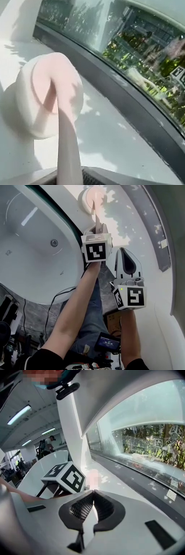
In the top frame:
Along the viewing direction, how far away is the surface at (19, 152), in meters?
0.09 m, roughly.
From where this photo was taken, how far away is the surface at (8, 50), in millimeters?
That's 258 mm.
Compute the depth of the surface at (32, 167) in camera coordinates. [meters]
It's about 0.09 m away.
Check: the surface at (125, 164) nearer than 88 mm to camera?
no
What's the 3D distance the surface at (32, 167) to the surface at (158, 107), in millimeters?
The distance is about 301 mm.
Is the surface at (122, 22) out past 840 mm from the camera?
no
